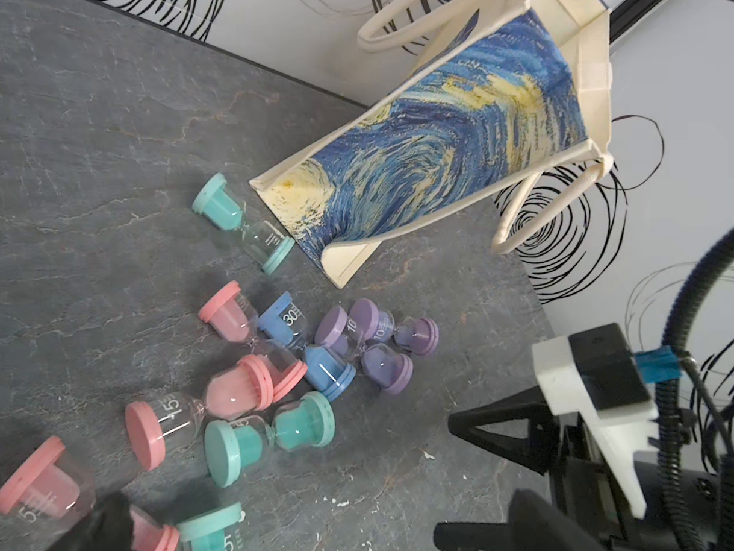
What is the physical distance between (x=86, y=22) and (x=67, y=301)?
312 mm

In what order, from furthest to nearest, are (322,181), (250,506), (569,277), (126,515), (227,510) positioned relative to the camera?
(569,277), (322,181), (250,506), (227,510), (126,515)

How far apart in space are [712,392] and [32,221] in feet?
2.903

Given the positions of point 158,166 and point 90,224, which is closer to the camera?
point 90,224

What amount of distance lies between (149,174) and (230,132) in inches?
5.07

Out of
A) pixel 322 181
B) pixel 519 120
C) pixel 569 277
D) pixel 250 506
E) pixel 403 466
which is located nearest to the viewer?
pixel 250 506

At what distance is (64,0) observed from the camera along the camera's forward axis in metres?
0.398

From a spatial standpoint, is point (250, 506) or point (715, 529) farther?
point (250, 506)

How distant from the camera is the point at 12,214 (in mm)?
282

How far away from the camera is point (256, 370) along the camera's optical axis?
31.8 cm

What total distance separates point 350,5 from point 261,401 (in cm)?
53.9

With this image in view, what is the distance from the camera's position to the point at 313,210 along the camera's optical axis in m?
0.464

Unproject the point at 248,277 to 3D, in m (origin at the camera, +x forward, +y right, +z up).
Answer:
(0.400, -0.122, -0.002)

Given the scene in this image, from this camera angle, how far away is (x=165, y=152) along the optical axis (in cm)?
39.9

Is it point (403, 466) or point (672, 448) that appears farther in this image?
point (403, 466)

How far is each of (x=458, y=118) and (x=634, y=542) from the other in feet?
1.005

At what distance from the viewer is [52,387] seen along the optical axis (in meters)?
0.256

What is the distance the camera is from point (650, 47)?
29.08 inches

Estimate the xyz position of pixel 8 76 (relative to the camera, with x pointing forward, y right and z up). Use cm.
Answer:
(32.6, -32.2, 16.8)

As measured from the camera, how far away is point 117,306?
30.5cm

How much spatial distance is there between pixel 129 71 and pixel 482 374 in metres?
0.562

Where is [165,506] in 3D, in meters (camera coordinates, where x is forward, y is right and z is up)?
(0.271, -0.143, -0.153)

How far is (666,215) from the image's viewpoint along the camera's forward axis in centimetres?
71.6
